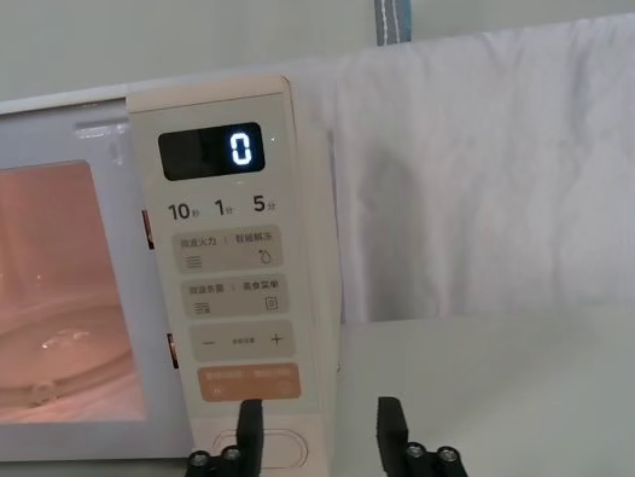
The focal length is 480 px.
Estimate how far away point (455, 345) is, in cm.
46.6
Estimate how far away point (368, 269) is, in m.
0.61
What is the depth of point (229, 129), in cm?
23.1
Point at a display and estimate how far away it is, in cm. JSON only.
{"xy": [219, 151], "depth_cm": 23.5}
